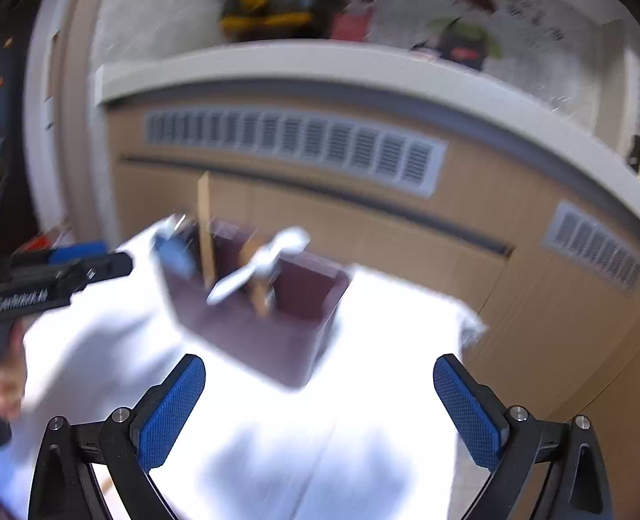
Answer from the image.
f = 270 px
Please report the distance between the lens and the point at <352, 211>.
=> About 0.410 m.
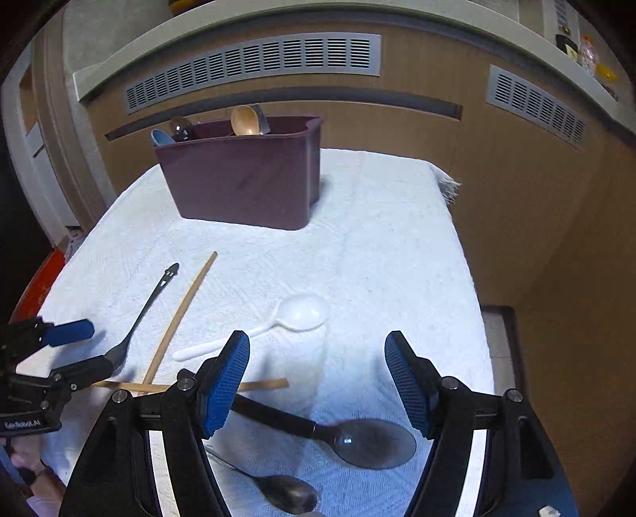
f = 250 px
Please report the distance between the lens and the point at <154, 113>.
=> About 0.388 m.
